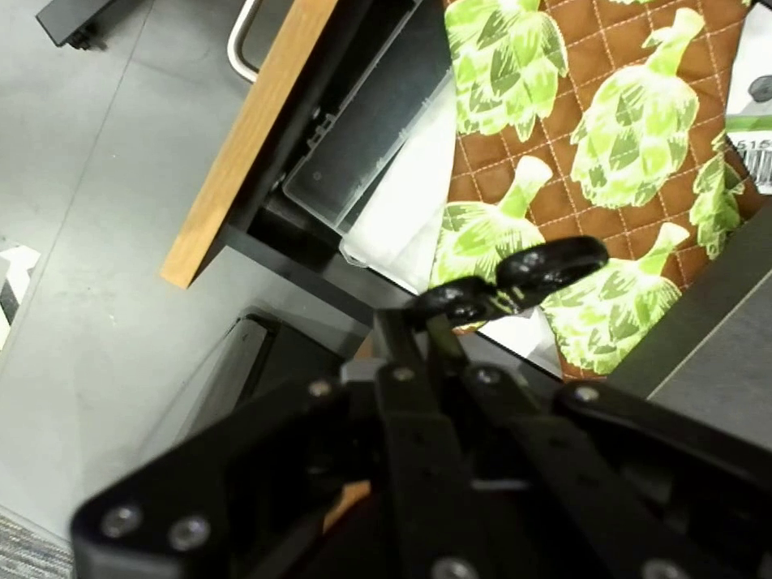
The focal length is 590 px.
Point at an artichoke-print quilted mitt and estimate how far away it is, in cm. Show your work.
Pixel: (568, 169)
Edges: (449, 189), (753, 189)
Apparent size = 753 - 449 = 304 px
Actual size ≈ 17.8 cm
Depth = focal length * actual size / apparent size = 590 * 17.8 / 304 = 34.5 cm
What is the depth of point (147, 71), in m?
1.105
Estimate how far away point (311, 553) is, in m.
0.086
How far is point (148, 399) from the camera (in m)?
1.364
